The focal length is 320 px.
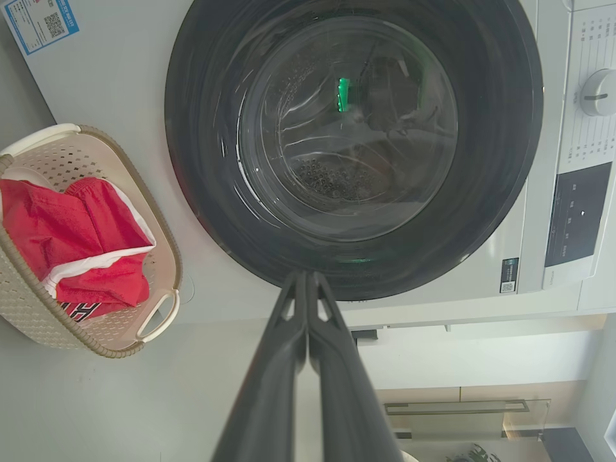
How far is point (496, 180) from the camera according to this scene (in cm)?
35.9

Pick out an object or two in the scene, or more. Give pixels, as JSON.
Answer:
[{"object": "door", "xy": [351, 142]}]

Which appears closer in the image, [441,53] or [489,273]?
[441,53]

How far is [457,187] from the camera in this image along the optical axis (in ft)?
1.245

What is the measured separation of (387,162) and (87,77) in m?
0.404

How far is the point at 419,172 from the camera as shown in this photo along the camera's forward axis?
393 millimetres

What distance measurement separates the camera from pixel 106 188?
37.0 cm

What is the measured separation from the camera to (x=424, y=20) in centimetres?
31.0

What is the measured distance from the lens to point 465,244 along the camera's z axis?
400 millimetres

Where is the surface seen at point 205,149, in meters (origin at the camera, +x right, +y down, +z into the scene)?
(-0.121, -0.096, 0.365)

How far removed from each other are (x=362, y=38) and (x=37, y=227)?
0.400 m

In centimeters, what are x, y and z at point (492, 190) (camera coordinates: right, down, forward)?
(21.4, -4.7, 36.5)

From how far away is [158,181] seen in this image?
455 millimetres

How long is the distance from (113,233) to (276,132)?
0.241m

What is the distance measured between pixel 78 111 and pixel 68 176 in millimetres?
108

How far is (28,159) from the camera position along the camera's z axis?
1.075 feet
